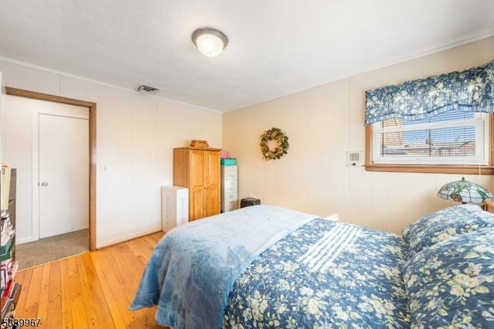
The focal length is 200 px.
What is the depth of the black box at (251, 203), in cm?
373.4
